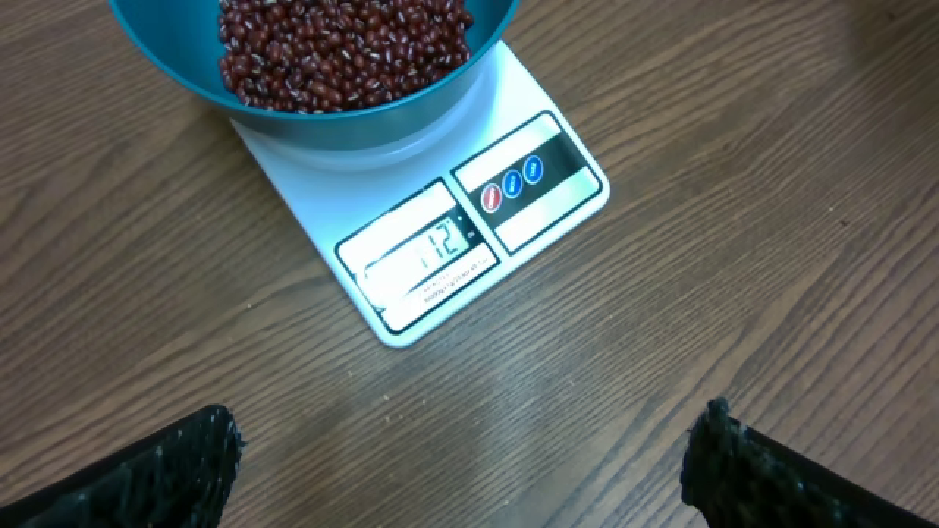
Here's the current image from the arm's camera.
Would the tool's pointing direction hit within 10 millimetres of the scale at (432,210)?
No.

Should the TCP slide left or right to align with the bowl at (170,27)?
Left.

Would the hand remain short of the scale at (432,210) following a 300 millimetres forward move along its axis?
No.

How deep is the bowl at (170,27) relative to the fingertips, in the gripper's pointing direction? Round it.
About 16 centimetres.

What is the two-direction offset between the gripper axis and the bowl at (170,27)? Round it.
13 centimetres to the left / 8 centimetres up.

